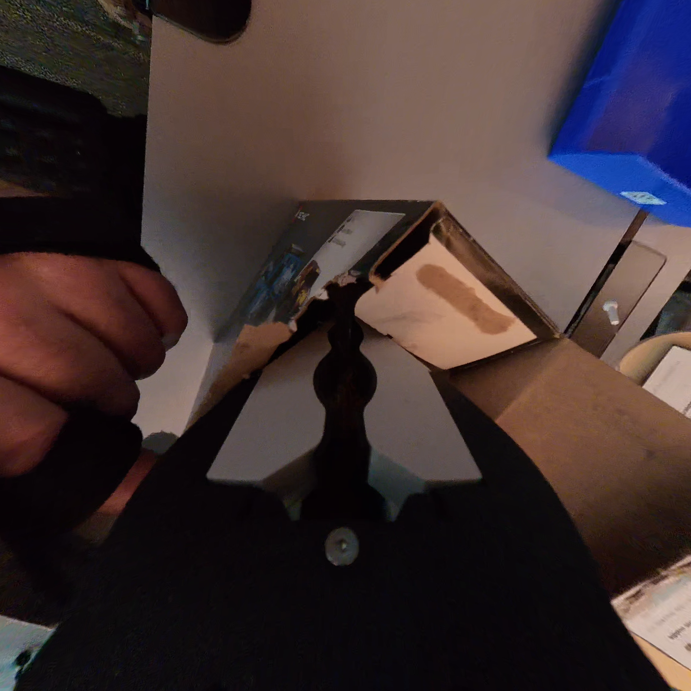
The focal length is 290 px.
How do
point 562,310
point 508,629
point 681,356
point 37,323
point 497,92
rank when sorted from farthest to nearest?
point 562,310 > point 497,92 > point 681,356 > point 37,323 > point 508,629

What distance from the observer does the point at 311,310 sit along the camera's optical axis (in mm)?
109

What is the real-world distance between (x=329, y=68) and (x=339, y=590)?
1.164ft

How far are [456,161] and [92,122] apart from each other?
1.217ft

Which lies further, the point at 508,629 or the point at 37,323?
the point at 37,323

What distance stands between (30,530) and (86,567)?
21 millimetres

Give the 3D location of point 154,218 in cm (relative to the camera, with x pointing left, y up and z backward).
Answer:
(18.0, 11.9, -27.4)

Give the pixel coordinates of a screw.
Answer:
(613, 314)

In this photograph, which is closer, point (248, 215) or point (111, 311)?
point (111, 311)

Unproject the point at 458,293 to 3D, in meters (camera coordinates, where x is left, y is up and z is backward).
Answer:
(-0.045, 0.020, -0.115)

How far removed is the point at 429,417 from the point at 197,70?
0.33 meters

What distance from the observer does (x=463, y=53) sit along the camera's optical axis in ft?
0.91

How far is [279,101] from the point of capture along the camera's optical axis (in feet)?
0.85

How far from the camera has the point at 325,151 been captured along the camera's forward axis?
28.3 centimetres

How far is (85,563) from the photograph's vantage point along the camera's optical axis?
86 millimetres

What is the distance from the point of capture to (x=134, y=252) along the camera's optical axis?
4.50 inches

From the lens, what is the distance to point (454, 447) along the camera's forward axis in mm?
71

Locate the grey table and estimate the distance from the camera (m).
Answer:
[336, 112], 0.272 m

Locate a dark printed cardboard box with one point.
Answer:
(329, 239)

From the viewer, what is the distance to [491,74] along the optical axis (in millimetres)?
289
